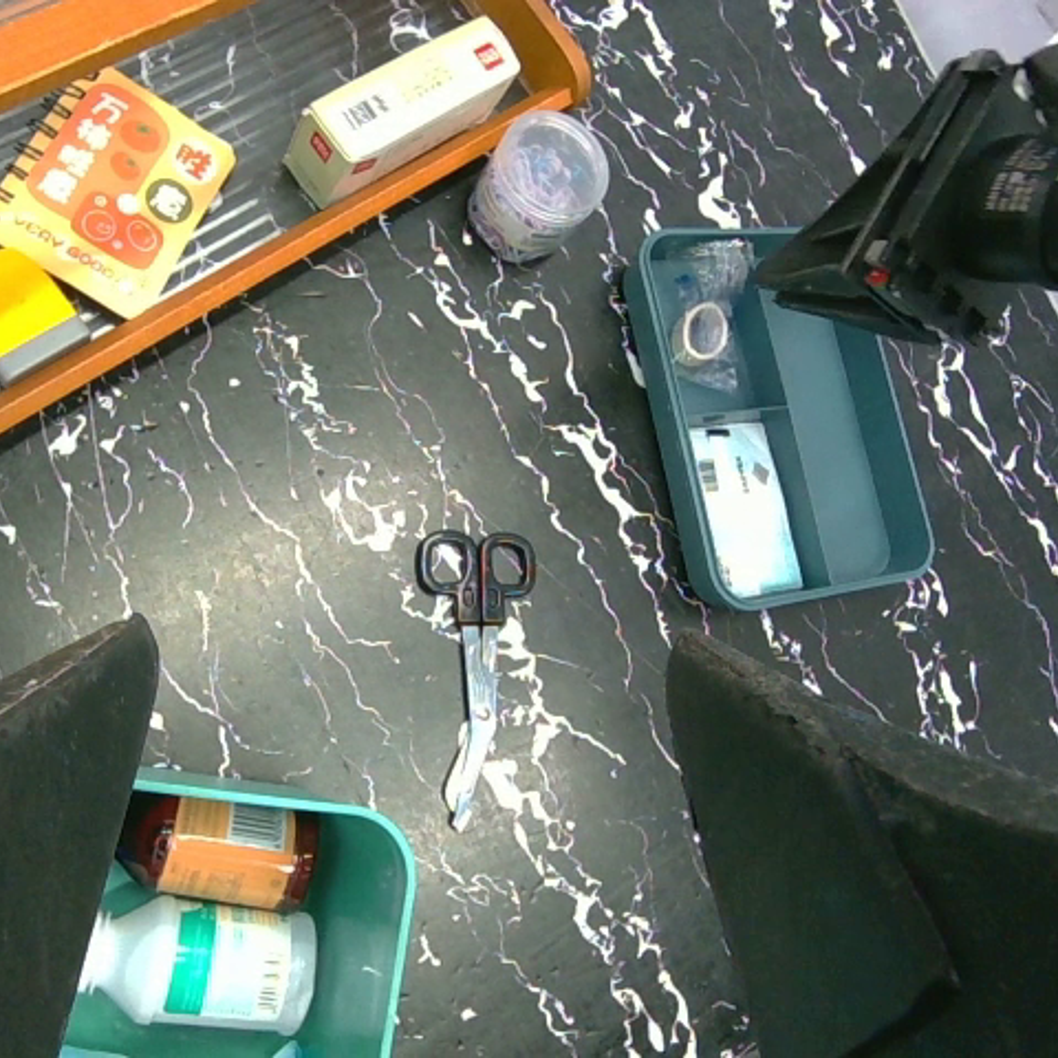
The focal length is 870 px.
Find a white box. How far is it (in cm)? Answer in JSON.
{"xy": [411, 104], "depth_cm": 40.7}
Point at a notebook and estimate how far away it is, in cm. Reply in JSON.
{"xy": [106, 192], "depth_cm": 39.6}
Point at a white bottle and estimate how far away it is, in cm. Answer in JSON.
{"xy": [179, 959], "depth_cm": 32.1}
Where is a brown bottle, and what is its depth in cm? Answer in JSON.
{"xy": [190, 847], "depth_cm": 32.9}
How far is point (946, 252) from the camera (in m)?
0.35
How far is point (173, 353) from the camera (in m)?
0.41
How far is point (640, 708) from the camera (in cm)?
45.0
